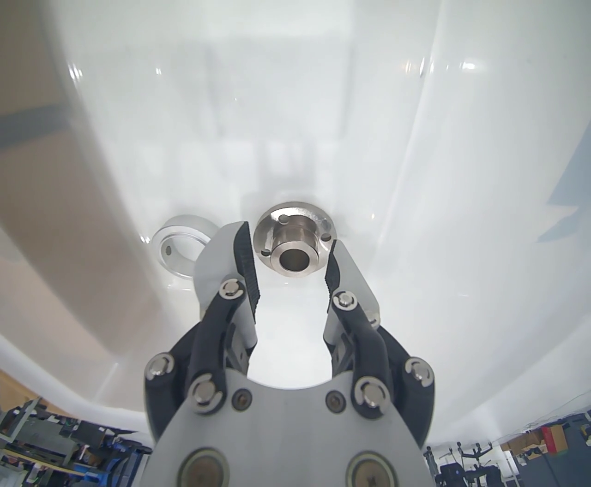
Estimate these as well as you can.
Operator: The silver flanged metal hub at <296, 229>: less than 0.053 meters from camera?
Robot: nope
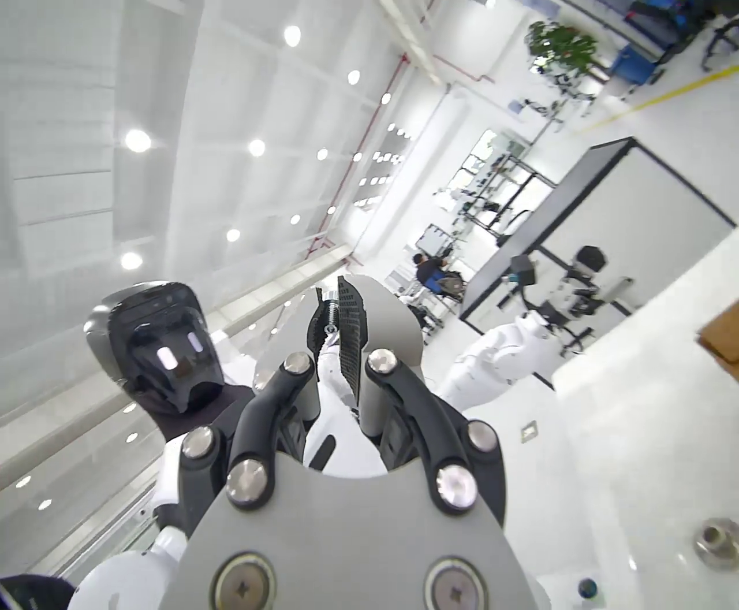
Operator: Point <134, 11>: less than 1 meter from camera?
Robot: nope
